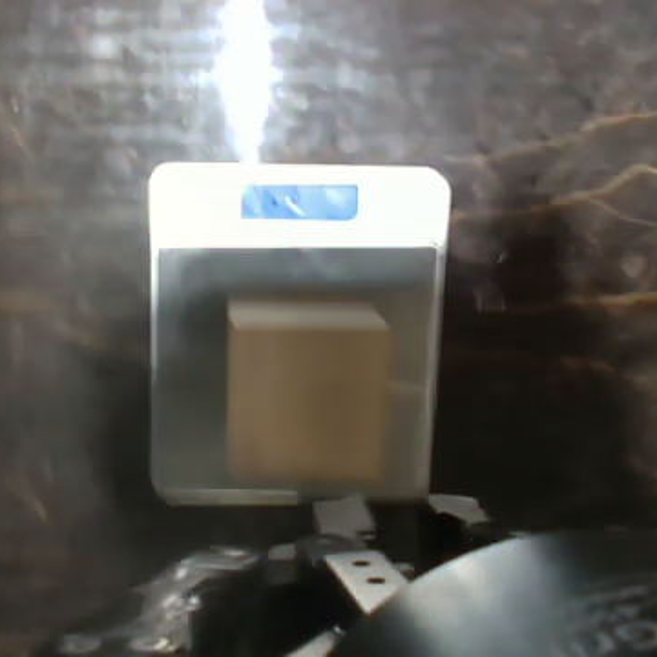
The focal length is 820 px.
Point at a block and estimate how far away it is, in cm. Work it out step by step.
Pixel: (309, 347)
Edges: (227, 391), (387, 394)
Size in the image = √((387 − 227)² + (394 − 391)²) = 160 px
Actual size ≈ 4.9 cm
Depth = focal length × actual size / size in the image = 820 × 4.9 / 160 = 25.1 cm
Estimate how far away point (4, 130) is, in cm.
29.6
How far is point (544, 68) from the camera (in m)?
0.295
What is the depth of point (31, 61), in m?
0.291
